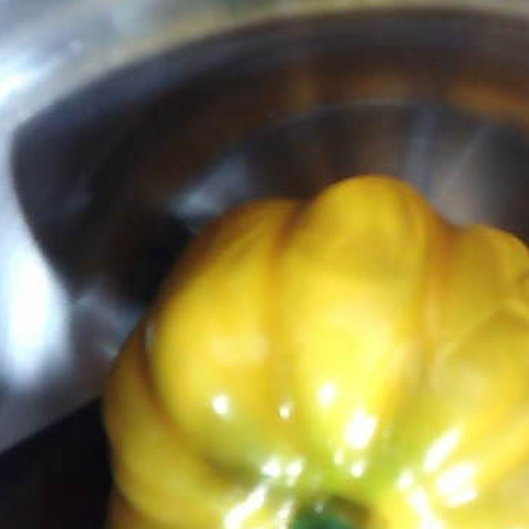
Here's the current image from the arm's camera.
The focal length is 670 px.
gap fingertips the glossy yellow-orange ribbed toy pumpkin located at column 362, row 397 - 2 in
